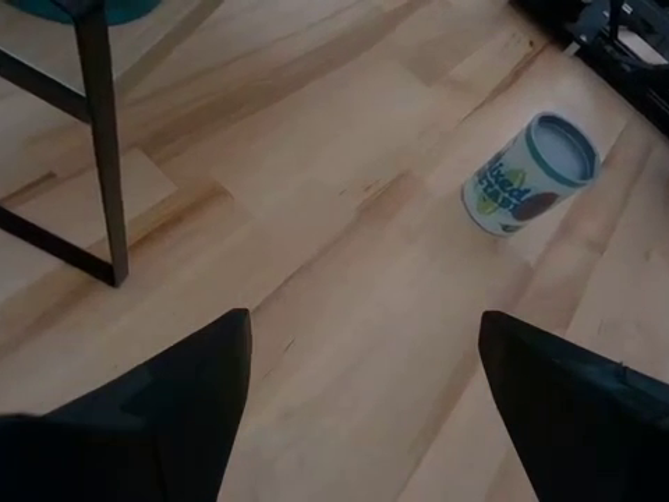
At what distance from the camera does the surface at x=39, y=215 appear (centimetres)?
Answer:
26.2 centimetres
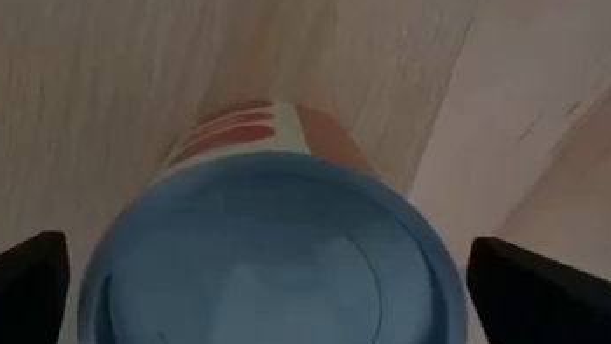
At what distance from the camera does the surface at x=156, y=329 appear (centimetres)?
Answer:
9.5 centimetres
